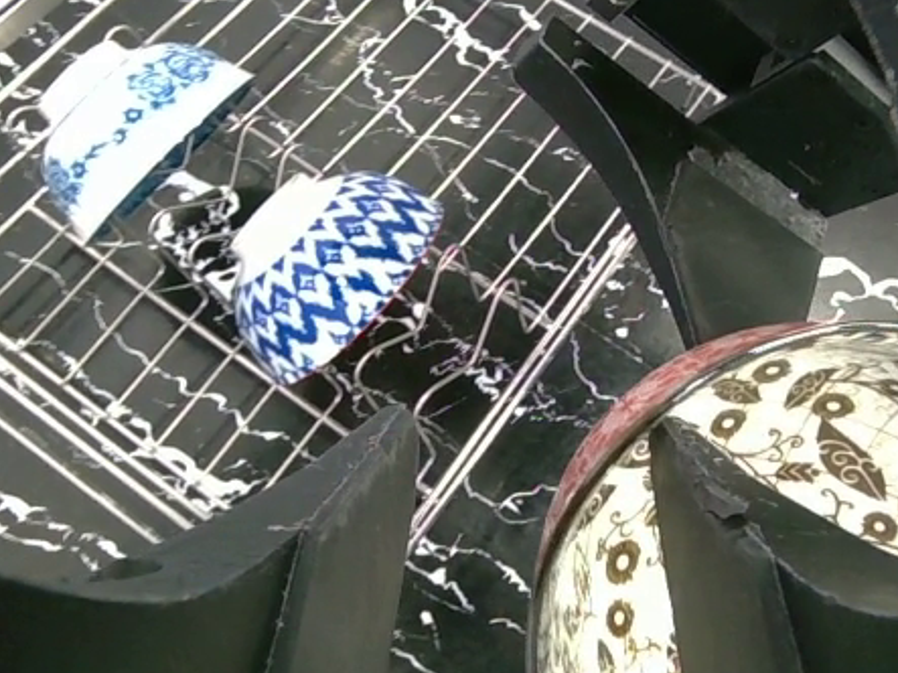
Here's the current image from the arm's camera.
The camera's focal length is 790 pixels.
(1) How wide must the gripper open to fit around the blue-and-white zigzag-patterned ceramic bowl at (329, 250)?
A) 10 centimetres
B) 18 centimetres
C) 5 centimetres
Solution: A) 10 centimetres
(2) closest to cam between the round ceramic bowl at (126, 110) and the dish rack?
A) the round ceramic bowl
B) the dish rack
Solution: A) the round ceramic bowl
